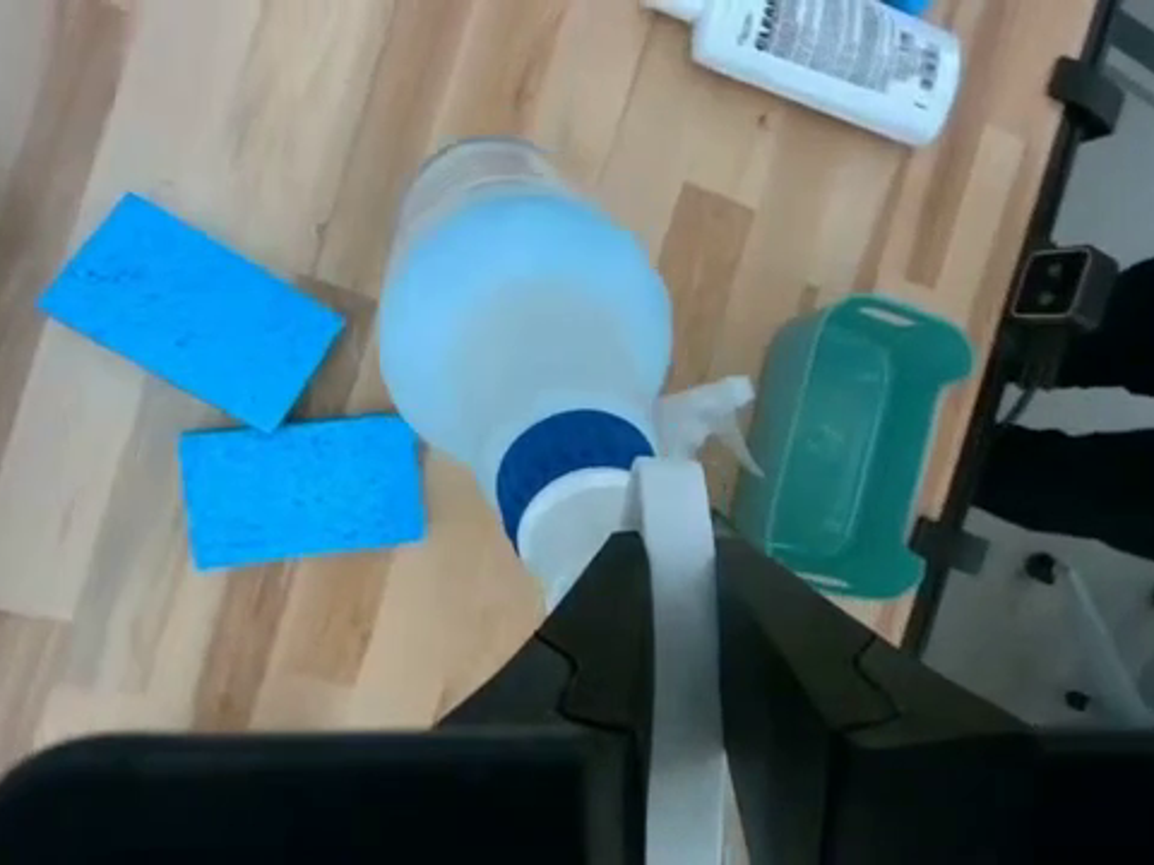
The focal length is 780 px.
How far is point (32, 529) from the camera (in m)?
0.34
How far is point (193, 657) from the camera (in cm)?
37.0
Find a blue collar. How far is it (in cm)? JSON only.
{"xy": [573, 460], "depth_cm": 13.7}
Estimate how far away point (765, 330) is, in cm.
44.9
